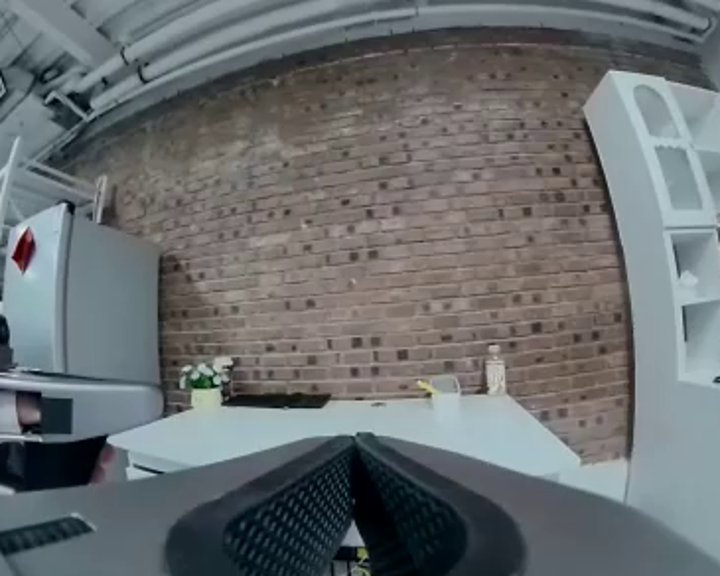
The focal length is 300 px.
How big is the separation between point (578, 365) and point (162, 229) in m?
2.016

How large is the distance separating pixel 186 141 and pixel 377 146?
3.515 ft

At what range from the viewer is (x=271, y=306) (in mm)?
1228

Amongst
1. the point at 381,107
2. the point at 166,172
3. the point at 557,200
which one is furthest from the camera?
the point at 166,172

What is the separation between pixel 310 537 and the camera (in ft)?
0.238

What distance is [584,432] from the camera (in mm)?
960

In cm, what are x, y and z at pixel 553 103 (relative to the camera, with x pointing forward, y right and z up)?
(110.2, 88.6, 84.5)

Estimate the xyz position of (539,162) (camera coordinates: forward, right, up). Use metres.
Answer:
(1.094, 0.754, 0.527)

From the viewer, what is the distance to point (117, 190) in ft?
4.864

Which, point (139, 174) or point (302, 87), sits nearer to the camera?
point (302, 87)

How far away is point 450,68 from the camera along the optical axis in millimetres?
1200

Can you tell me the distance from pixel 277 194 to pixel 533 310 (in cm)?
117.4

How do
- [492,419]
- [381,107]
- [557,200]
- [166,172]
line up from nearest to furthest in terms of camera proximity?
[492,419] → [557,200] → [381,107] → [166,172]

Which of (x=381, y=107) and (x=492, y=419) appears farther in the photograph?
(x=381, y=107)

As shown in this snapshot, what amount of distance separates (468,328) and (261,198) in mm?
1045

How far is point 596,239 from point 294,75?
1.610 meters

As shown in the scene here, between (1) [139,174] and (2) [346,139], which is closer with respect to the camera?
(2) [346,139]

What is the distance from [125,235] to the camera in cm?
110.9

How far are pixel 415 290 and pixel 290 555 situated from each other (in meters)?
1.096

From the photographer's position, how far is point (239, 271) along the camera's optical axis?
127.1 cm

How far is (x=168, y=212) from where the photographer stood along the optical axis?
4.530ft

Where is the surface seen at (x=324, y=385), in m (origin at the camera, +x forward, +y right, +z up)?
(1.157, -0.142, -0.392)

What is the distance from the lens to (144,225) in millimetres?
1406
